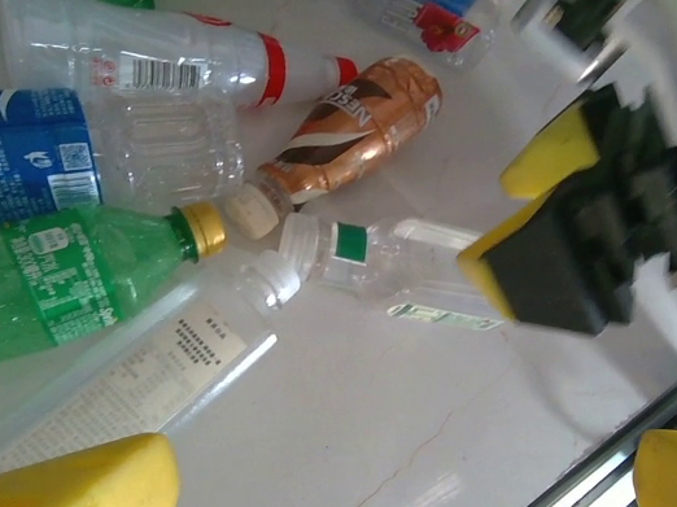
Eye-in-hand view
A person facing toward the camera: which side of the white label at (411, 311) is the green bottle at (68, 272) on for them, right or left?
Right

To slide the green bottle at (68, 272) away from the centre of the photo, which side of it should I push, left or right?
Right

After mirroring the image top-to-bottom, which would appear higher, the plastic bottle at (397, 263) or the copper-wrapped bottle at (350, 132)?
The plastic bottle

